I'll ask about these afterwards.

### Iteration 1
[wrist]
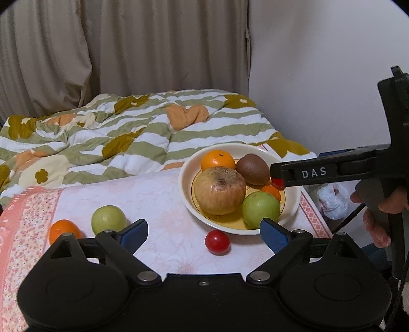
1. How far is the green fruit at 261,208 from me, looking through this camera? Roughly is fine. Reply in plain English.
24 centimeters or so.
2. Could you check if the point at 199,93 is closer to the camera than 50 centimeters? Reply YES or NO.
NO
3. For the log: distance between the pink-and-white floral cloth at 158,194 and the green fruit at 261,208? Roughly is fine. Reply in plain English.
It comes to 17 centimeters.
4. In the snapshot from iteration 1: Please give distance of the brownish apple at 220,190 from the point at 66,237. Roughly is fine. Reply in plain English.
I get 19 centimeters.

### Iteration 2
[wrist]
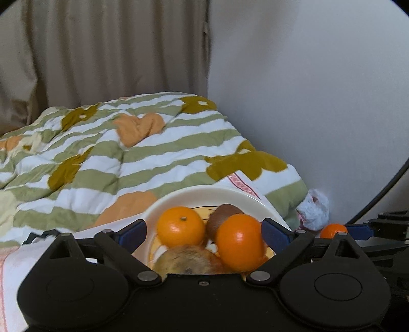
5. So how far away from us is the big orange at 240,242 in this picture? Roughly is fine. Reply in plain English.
About 17 centimeters from the camera.
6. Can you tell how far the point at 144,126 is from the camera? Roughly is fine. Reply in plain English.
74 centimeters.
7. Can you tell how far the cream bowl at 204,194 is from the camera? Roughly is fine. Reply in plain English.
The cream bowl at 204,194 sits about 27 centimeters away.
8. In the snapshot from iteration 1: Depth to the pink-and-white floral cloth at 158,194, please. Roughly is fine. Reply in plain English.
32 centimeters, roughly.
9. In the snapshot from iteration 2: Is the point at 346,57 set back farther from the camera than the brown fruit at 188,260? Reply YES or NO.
YES
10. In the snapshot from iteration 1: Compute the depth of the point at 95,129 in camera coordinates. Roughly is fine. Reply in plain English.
Its depth is about 85 centimeters.
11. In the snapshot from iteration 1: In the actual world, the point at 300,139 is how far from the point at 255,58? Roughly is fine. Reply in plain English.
approx 64 centimeters
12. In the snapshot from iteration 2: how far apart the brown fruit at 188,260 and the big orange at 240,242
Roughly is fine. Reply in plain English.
roughly 5 centimeters
